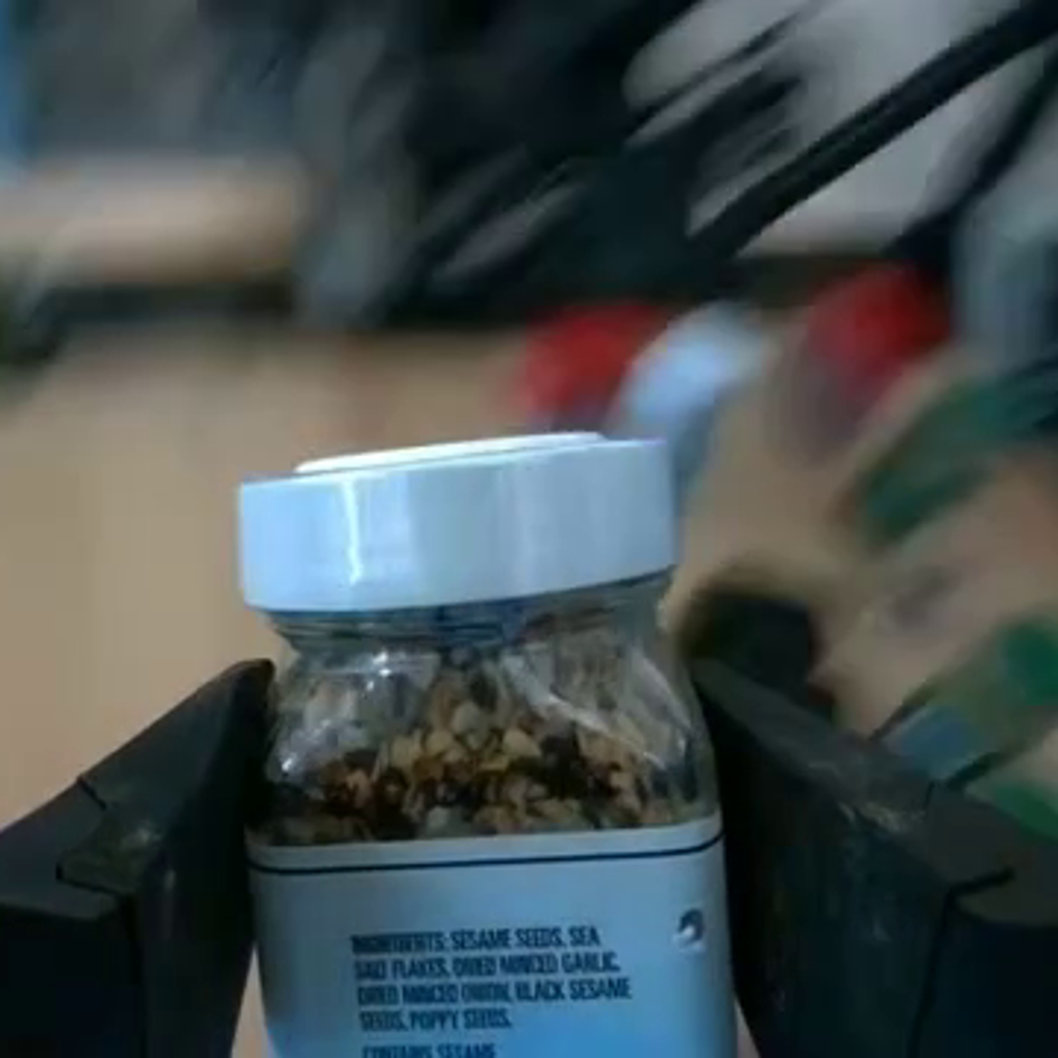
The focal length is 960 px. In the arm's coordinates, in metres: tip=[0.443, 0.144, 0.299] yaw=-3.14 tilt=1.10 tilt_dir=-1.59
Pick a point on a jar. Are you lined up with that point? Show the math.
Jar: at (486, 841)
Spot straight below the gripper: (479, 703)
Error right in the picture ≈ -0.002 m
Error up in the picture ≈ -0.024 m
Picture right, in the arm's axes = (cos(yaw), sin(yaw)) = (cos(-3.14), sin(-3.14)) = (-1.000, -0.002)
Picture up, in the arm's axes = (-sin(yaw), cos(yaw)) = (0.002, -1.000)
Move = error right × picture right + error up × picture up = -0.002 × (-1.000, -0.002) + (-0.024) × (0.002, -1.000) = (0.002, 0.024) m
Goal = tip + move = (0.443, 0.144) + (0.002, 0.024) = (0.445, 0.168) m
Length of the move = √(0.002² + 0.024²) = 0.024 m
Lined up (within 0.02 m)? 0.024 ≥ 0.02, so no
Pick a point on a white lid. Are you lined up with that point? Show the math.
White lid: at (512, 515)
Spot straight below the gripper: (479, 703)
Error right in the picture ≈ 0.000 m
Error up in the picture ≈ -0.004 m
Picture right, in the arm's axes = (cos(yaw), sin(yaw)) = (cos(-3.14), sin(-3.14)) = (-1.000, -0.002)
Picture up, in the arm's axes = (-sin(yaw), cos(yaw)) = (0.002, -1.000)
Move = error right × picture right + error up × picture up = 0.000 × (-1.000, -0.002) + (-0.004) × (0.002, -1.000) = (0.000, 0.004) m
Goal = tip + move = (0.443, 0.144) + (0.000, 0.004) = (0.443, 0.148) m
Length of the move = √(0.000² + 0.004²) = 0.004 m
Lined up (within 0.02 m)? 0.004 < 0.02, so yes
